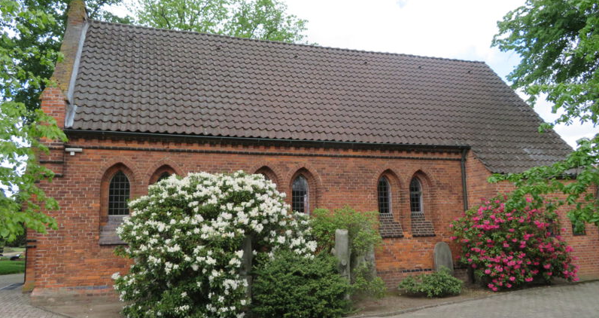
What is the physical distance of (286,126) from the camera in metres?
13.2

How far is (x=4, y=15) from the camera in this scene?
18.7ft

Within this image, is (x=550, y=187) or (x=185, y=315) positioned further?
(x=185, y=315)

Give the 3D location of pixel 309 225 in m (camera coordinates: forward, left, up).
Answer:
(11.53, -0.26, -1.73)

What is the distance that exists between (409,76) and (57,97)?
12213 millimetres

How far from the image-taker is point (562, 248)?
12944 millimetres

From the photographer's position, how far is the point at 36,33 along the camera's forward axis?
17.5m

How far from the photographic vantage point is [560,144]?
51.5 feet

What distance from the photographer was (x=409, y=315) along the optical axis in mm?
9743

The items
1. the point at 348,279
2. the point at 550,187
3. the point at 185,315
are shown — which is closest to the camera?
the point at 550,187

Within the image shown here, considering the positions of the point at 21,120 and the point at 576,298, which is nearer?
the point at 21,120

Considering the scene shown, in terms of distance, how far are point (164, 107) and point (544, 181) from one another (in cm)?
956

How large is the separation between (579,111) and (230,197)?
6986 millimetres

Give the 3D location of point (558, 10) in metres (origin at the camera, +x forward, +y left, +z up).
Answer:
(14.87, -8.65, 4.96)

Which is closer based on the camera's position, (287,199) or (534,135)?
(287,199)

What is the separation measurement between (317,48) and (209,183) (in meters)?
9.36

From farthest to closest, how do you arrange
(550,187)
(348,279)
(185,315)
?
(348,279) → (185,315) → (550,187)

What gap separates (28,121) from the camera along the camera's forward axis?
15196 millimetres

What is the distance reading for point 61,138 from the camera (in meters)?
5.80

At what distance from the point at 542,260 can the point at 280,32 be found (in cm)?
2127

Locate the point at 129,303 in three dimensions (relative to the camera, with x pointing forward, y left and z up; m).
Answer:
(10.34, 3.96, -3.36)

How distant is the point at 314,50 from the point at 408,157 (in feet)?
19.7

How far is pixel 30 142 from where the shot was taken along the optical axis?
568cm
